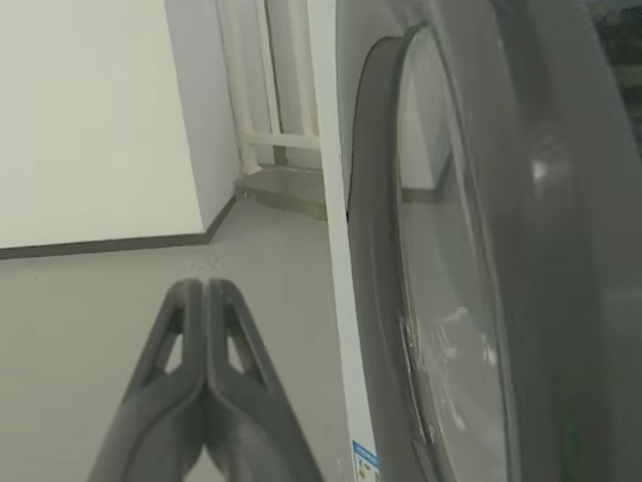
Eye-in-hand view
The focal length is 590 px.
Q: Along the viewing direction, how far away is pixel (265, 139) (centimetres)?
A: 201.3 centimetres, roughly.
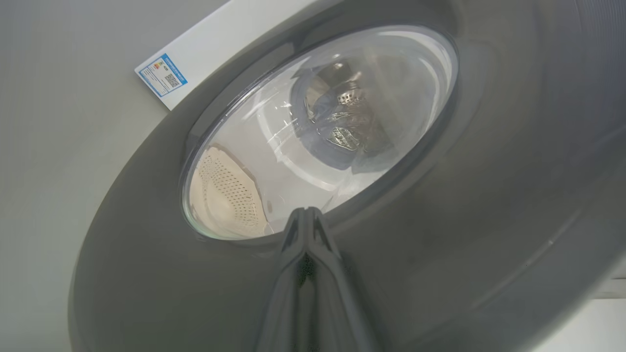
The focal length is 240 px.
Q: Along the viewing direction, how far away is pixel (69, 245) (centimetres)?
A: 38.2 centimetres, roughly.
